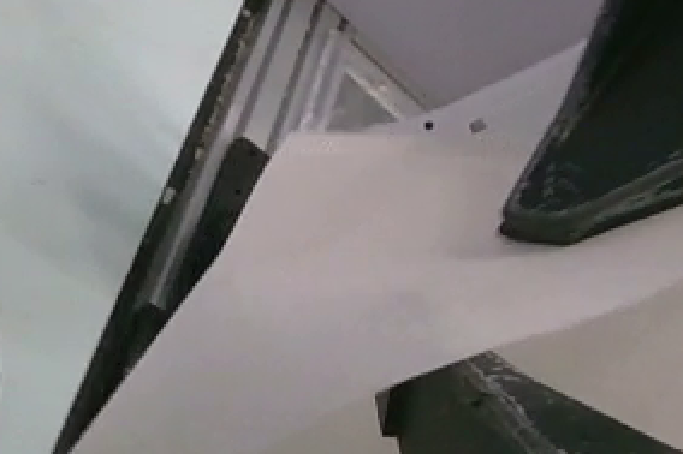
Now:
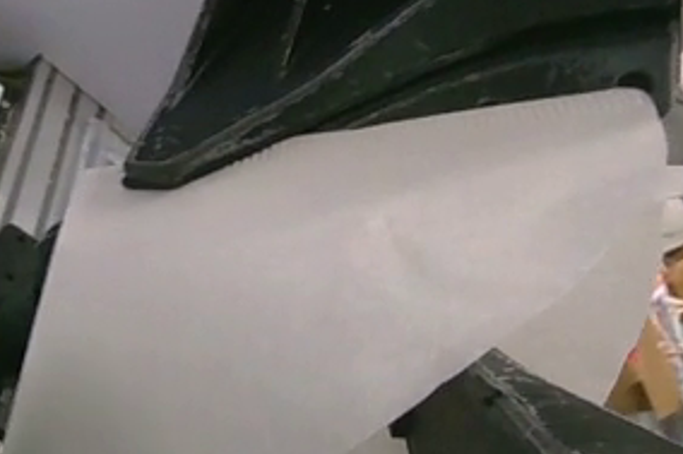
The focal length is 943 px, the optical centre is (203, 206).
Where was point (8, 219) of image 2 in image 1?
[241, 132]
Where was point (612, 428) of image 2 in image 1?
on the gripper
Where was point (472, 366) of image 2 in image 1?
on the gripper
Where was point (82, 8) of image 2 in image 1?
out of view
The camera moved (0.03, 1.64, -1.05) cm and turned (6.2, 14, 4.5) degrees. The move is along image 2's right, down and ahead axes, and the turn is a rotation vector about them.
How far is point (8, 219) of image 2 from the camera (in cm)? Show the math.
Match in image 1: (241, 132)
Lens distortion: small
Corrected for the turn = (241, 132) rotated by (-6.2, -14, -4.5) degrees = (6, 241)
Disparity in y = 241 − 219 = 22 px
Pixels from centre = 241 − 206 = 35 px
Depth = (focal length × move down − pixels from centre × move ahead) ÷ disparity = (943 × 1.64 − 35 × (-1.05)) ÷ 22 = (1546.52 − (-36.75)) ÷ 22 = 1583.27 ÷ 22 = 72.0 cm
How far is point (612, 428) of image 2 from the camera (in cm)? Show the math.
Match in image 1: it moves with the camera, so can't triangulate
Depth ≈ 9.3 cm
